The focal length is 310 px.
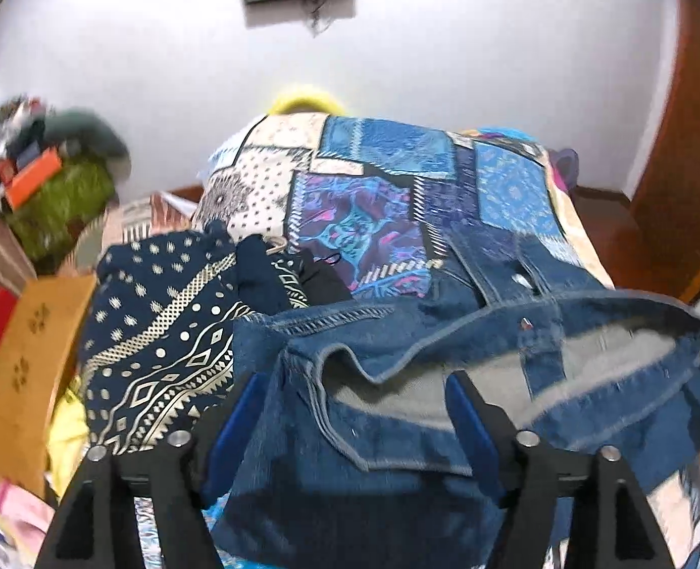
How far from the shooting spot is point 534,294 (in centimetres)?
25.5

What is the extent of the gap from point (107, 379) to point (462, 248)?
1.063 ft

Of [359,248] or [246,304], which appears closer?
[246,304]

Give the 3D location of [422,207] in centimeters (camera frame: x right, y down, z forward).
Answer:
(11.8, -12.4, 48.3)

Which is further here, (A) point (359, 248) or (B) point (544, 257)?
(A) point (359, 248)

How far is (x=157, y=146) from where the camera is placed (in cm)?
111.5

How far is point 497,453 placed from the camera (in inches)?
2.66

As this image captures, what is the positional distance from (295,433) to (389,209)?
0.37 metres

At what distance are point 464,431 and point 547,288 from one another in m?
0.23

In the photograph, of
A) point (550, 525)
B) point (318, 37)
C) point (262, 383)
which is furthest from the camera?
point (318, 37)

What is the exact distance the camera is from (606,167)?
1.36 metres

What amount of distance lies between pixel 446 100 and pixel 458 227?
1.01 m

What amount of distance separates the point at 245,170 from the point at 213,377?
35.8 cm

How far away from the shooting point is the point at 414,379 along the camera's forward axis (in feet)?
0.70

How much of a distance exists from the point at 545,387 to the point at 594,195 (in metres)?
2.08

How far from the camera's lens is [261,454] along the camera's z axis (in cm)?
14.8

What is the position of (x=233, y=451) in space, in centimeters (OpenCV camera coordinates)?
(-3.5, 5.0, 7.9)

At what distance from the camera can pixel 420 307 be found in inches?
10.05

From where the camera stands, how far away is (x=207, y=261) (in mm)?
291

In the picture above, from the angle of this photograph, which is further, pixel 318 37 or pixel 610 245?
pixel 610 245

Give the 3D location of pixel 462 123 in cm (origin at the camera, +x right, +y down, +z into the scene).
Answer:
(51.5, -74.6, 122.6)

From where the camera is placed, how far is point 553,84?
1022 millimetres

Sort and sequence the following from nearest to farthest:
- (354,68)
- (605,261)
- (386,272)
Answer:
(386,272) < (354,68) < (605,261)
